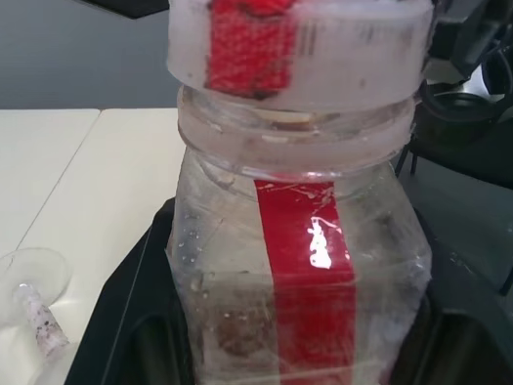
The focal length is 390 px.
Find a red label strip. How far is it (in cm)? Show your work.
Pixel: (308, 254)
Edges: (274, 293), (354, 283)
Size in pixels = √((354 − 274)² + (293 − 283)²) = 81 px
Physical size ≈ 1.2 cm
Depth = focal length × physical size / size in pixels = 390 × 1.2 / 81 = 5.8 cm
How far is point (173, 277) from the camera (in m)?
0.06
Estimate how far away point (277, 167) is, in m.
0.06
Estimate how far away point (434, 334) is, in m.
0.06
